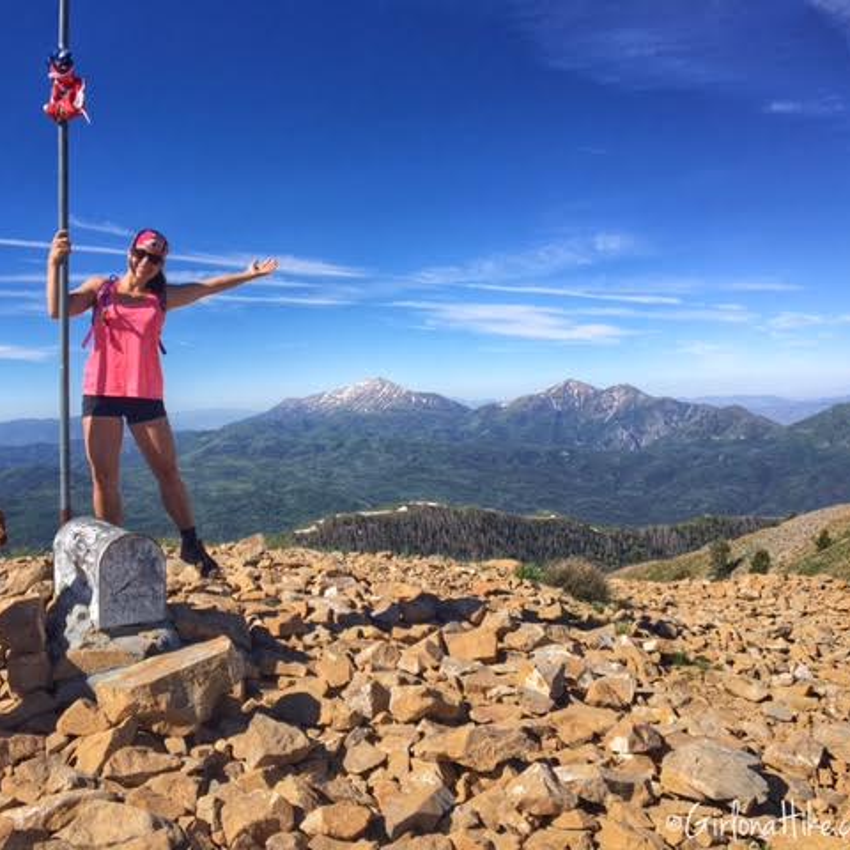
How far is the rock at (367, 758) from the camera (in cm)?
478.1
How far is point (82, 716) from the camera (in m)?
4.832
